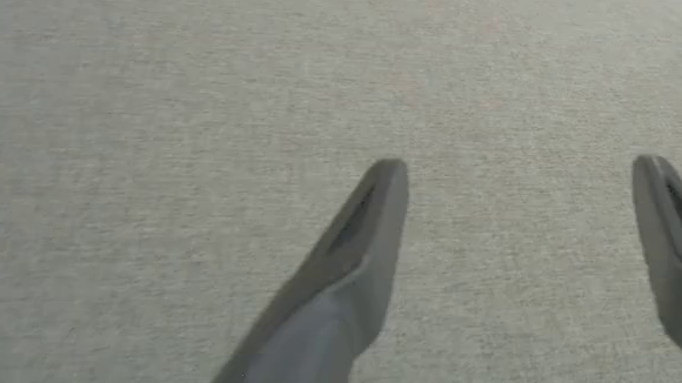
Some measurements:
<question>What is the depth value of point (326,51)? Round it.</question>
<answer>28cm</answer>
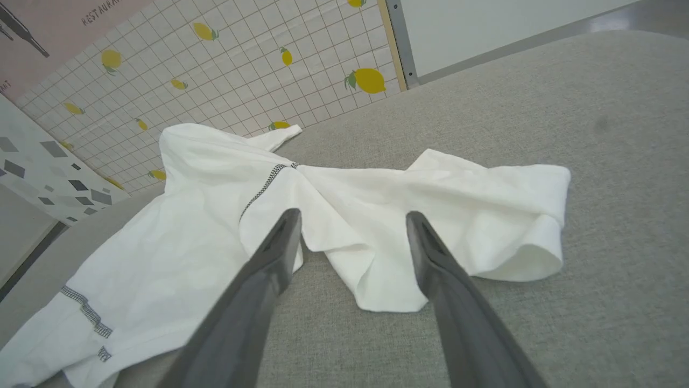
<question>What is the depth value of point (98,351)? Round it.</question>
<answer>22cm</answer>
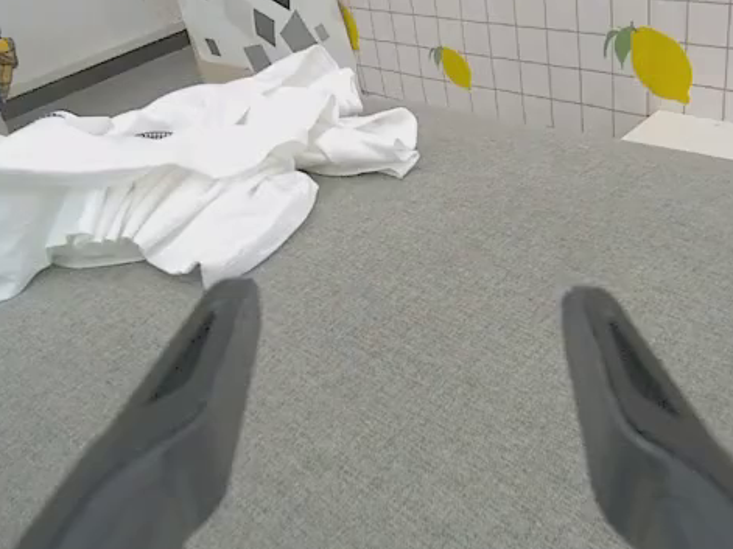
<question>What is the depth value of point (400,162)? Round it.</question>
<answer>43cm</answer>
